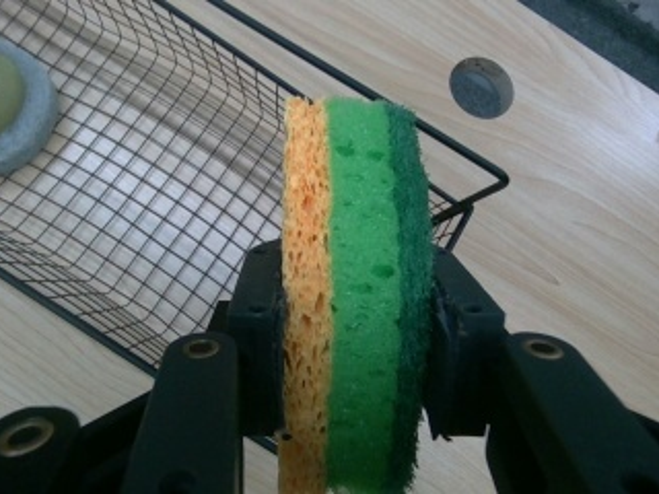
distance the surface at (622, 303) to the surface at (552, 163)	108 millimeters
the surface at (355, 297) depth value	77 millimeters
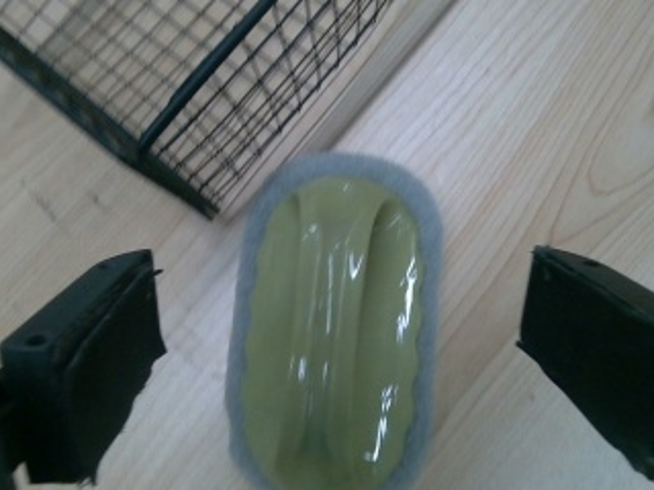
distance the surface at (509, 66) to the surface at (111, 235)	199 millimeters
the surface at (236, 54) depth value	209 millimeters
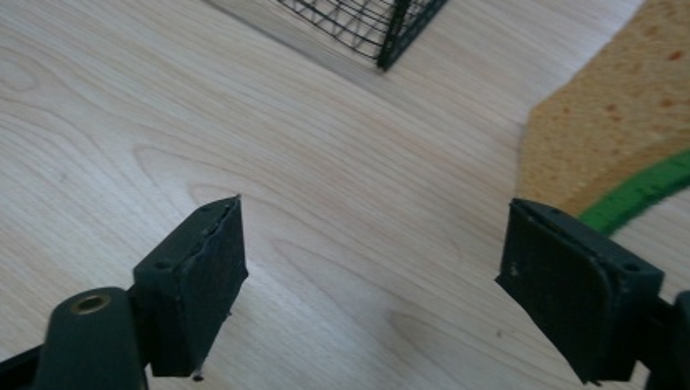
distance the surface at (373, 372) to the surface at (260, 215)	69 millimeters
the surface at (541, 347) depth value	133 millimeters
